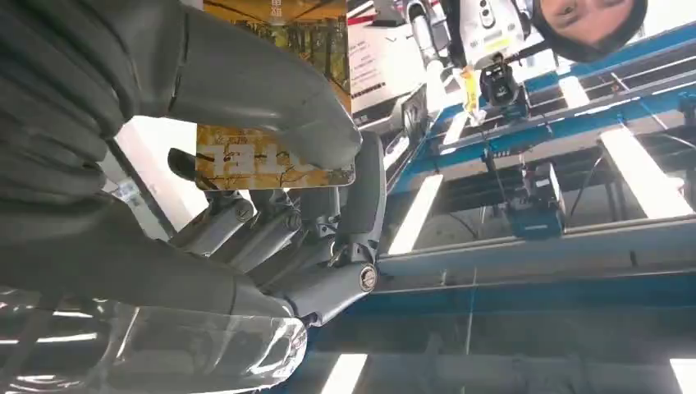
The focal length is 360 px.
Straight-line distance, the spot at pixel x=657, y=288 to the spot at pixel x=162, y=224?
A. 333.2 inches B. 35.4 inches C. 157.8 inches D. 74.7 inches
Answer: C. 157.8 inches
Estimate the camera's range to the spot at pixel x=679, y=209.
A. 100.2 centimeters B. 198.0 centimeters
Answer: B. 198.0 centimeters
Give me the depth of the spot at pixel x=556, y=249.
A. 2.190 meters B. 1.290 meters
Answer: A. 2.190 meters
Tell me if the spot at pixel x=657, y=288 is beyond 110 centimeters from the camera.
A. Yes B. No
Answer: A. Yes
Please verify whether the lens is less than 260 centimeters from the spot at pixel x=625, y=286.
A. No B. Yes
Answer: B. Yes
